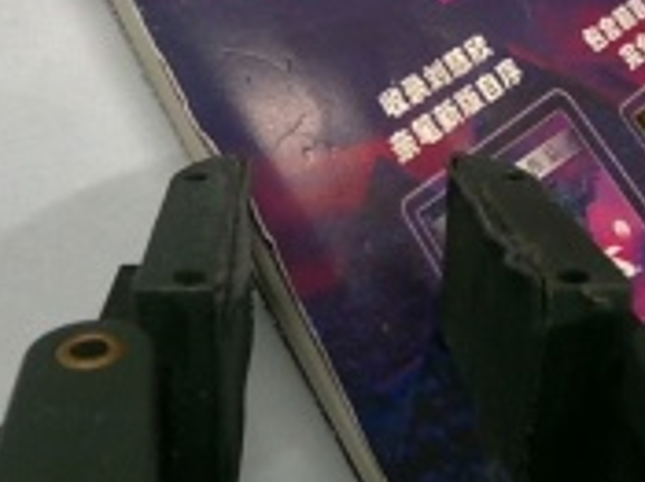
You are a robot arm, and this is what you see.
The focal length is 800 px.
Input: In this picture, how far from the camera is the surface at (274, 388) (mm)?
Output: 111 mm
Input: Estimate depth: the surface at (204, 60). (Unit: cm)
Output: 9.9 cm
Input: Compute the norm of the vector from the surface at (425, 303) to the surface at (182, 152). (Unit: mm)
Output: 48 mm
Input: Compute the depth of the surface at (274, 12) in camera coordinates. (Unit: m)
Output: 0.109 m
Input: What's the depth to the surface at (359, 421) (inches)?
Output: 3.6 in
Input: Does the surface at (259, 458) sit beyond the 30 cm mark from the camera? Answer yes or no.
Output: No
